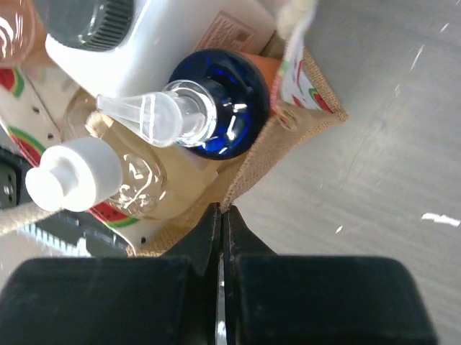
**Question:** sideways move needed to align with the white cap? (in inches) Round it. Use signs: + is left.
**Answer:** +2

**Question:** State the distance between the gripper fingertips and the dark blue pump bottle. (in inches) Round it.
**Answer:** 2

**Question:** Tell me the distance from the camera to the white cap. (in inches) Round it.
**Answer:** 4

